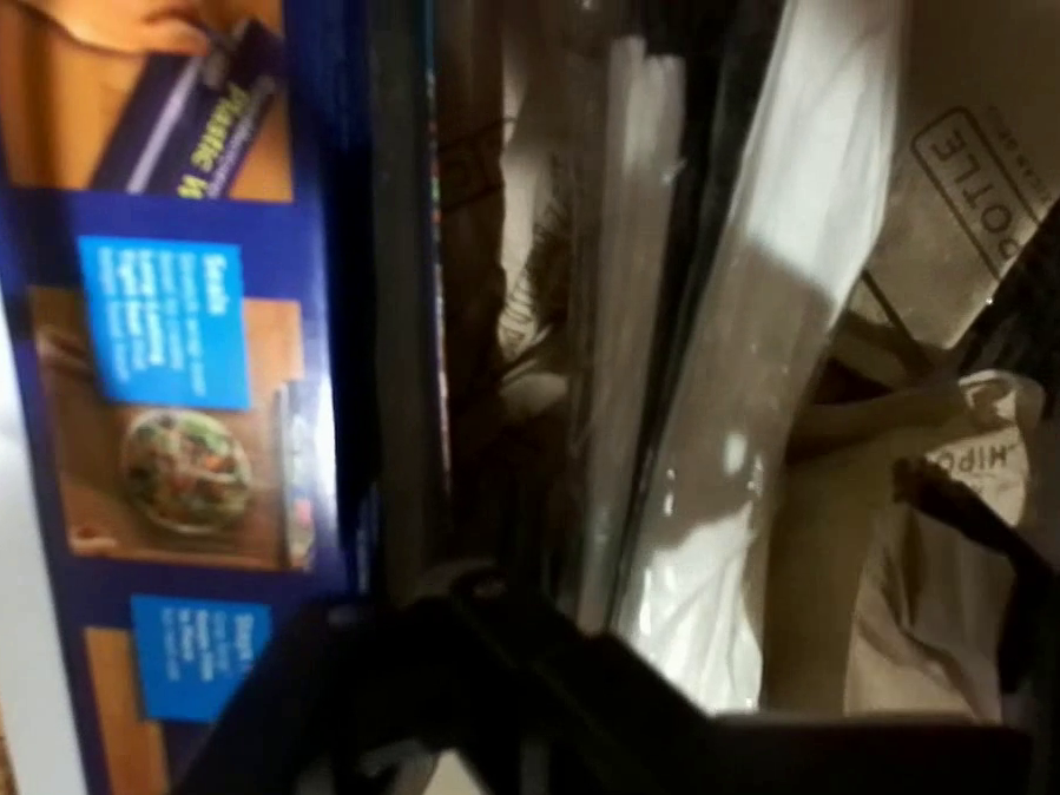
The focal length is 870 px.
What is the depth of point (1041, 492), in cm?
20.4
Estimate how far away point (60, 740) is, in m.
0.17
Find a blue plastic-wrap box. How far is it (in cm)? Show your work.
Position in the image: (165, 472)
Endpoints: (23, 418), (357, 408)
Size in the image = sqrt((357 - 23)^2 + (418 - 408)^2) = 334 px
Real size ≈ 5.8 cm
Depth = focal length * real size / size in the image = 870 * 5.8 / 334 = 15.1 cm
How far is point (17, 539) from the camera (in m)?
0.16
